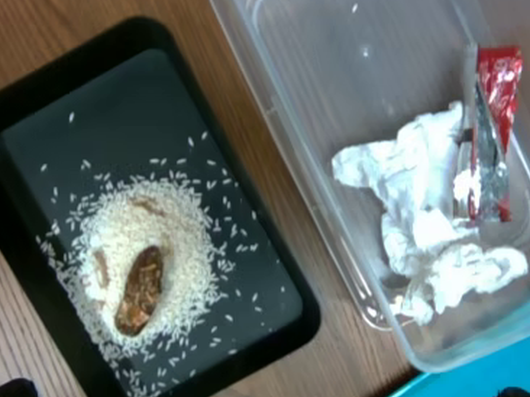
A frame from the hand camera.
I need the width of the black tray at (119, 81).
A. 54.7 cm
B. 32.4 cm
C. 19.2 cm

C

